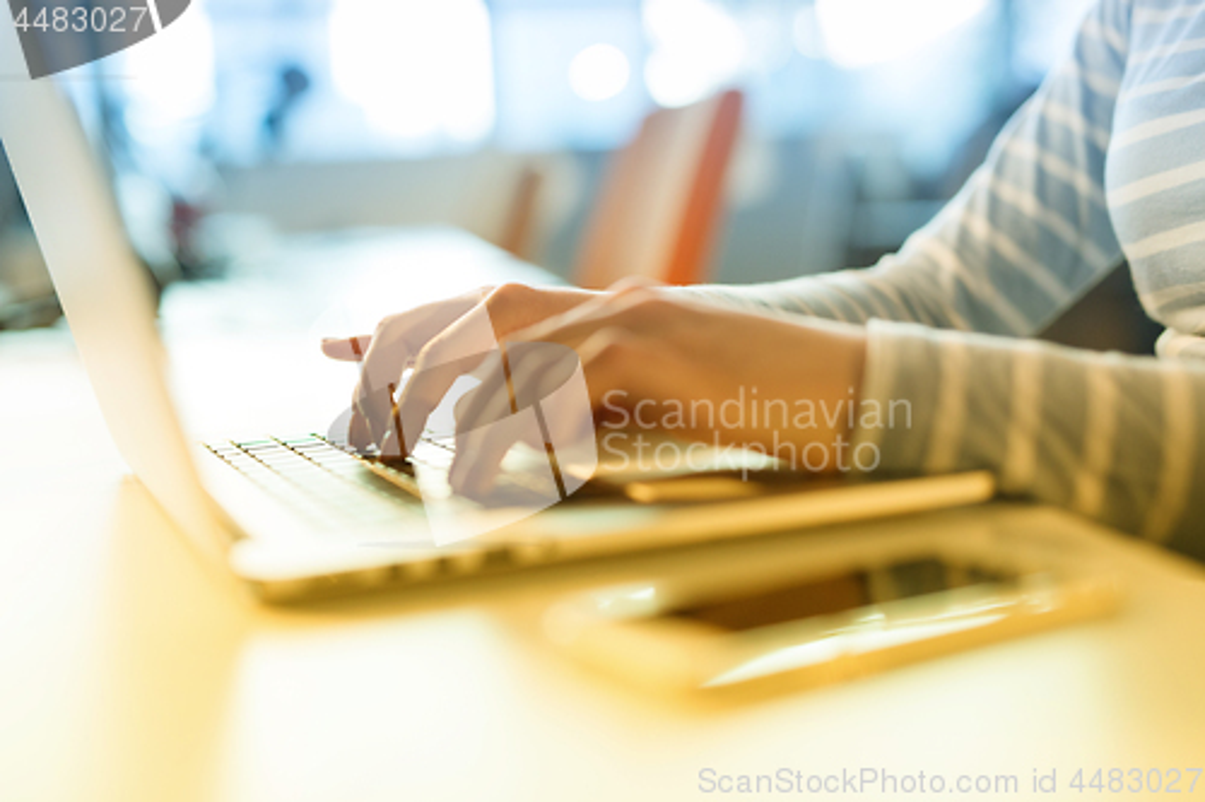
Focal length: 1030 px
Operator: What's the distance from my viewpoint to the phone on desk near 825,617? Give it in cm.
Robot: From the viewpoint of this photo, the phone on desk near 825,617 is 25.1 centimeters away.
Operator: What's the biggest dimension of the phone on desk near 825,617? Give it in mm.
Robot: From one end to the other, the phone on desk near 825,617 is roughly 140 millimeters.
